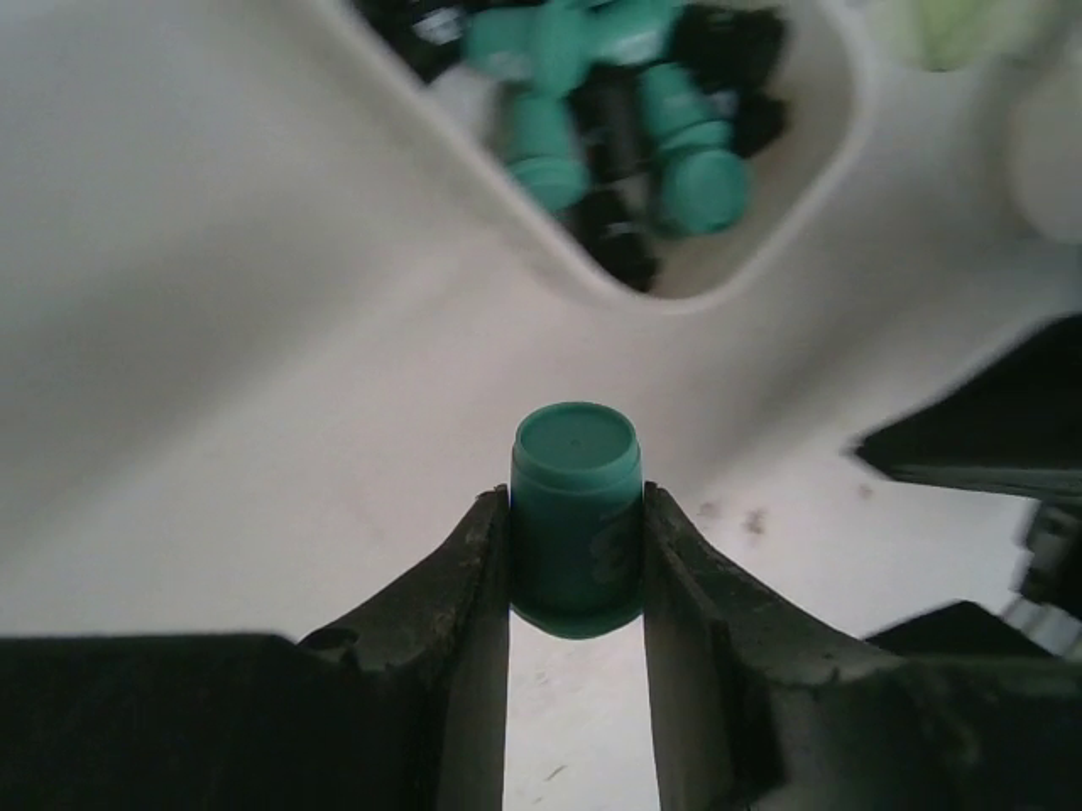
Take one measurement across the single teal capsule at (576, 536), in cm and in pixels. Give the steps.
Actual span ≈ 4.7 cm
Edges: (576, 402), (576, 639)
Span in the image = 639 − 402 = 237 px
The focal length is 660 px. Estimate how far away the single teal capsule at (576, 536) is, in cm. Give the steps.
Distance from the camera = focal length × actual span ÷ span in the image = 660 × 4.7 ÷ 237 = 13.1 cm
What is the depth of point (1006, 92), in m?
0.366
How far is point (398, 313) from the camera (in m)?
0.281
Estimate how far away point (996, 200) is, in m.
0.363
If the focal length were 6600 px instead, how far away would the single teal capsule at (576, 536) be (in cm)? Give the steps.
Distance from the camera = focal length × actual span ÷ span in the image = 6600 × 4.7 ÷ 237 = 130.9 cm
